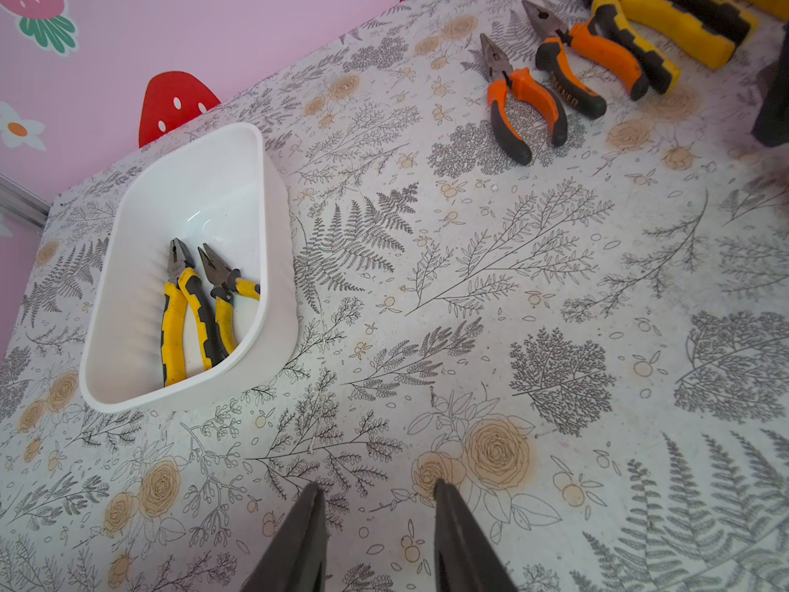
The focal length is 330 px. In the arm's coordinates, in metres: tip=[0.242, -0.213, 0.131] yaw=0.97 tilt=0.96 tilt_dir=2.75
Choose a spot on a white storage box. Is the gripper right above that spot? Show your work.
White storage box: pixel (213, 174)
Going straight down, the gripper lands at: (445, 489)
Offset right in the picture ≈ -0.215 m
Offset up in the picture ≈ 0.272 m
Picture right, in the arm's axes = (cos(yaw), sin(yaw)) = (cos(0.97), sin(0.97)) = (0.565, 0.825)
Picture up, in the arm's axes = (-sin(yaw), cos(yaw)) = (-0.825, 0.565)
Move = offset right × picture right + offset up × picture up = -0.215 × (0.565, 0.825) + 0.272 × (-0.825, 0.565) = (-0.346, -0.024) m
Target = tip + move = (0.242, -0.213) + (-0.346, -0.024) = (-0.104, -0.237) m
Distance to move = √((-0.346)² + (-0.024)²) = 0.347 m
Lined up (within 0.02 m)? 0.347 ≥ 0.02, so no
